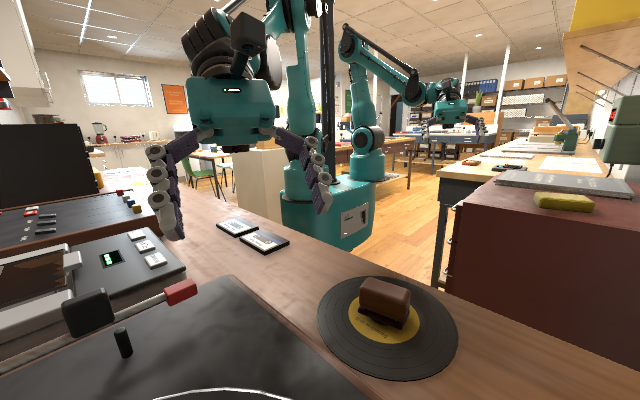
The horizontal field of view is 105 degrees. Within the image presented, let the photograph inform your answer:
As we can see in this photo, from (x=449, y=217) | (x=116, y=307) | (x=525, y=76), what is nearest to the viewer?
(x=116, y=307)

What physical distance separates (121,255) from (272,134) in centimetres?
32.0

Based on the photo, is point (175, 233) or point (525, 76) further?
point (525, 76)

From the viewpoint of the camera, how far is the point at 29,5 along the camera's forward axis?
264.9 centimetres

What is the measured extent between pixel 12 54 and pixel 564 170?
12.823 feet

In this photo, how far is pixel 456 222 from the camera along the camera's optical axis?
2.368 ft

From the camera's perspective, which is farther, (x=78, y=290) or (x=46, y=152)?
(x=46, y=152)

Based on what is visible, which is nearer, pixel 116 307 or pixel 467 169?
pixel 116 307

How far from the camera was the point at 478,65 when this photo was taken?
20.436 ft

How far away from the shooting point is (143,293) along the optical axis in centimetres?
31.5

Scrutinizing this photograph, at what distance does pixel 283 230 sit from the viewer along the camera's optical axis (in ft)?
1.963

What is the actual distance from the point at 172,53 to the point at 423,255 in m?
5.311

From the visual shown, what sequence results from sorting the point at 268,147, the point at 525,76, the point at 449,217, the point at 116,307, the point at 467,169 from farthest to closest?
1. the point at 525,76
2. the point at 449,217
3. the point at 268,147
4. the point at 467,169
5. the point at 116,307

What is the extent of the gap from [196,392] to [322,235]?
0.704 m

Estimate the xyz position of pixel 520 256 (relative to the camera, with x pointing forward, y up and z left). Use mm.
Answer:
(625, -143, -509)

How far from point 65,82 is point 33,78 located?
306.1 centimetres

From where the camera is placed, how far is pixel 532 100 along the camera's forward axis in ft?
18.707

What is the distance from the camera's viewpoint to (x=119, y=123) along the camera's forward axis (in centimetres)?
485.8

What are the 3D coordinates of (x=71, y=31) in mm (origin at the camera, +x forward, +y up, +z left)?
(3364, 2302, 3394)

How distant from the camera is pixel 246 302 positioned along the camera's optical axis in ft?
0.870

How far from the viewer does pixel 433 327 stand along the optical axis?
11.84 inches

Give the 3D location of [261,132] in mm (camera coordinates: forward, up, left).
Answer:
(269, 74, 64)

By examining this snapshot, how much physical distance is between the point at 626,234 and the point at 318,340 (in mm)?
655
